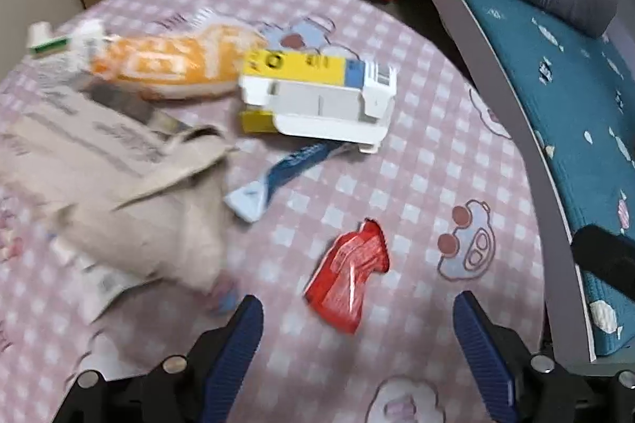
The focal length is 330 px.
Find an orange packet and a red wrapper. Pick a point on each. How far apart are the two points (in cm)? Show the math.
Orange packet: at (169, 65), depth ≈ 16.8 cm
Red wrapper: at (349, 272), depth ≈ 18.1 cm
Offset in the image plane ≈ 17.2 cm
Depth offset = 18.1 - 16.8 = 1.3 cm
Straight-line distance = √(offset in the image plane² + depth offset²) = √(17.2² + 1.3²) = 17.2 cm
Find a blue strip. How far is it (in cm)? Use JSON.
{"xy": [280, 179], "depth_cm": 19.3}
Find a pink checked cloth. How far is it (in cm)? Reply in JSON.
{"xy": [407, 137], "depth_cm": 24.0}
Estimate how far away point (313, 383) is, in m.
0.172
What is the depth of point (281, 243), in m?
0.193
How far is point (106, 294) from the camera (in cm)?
13.2
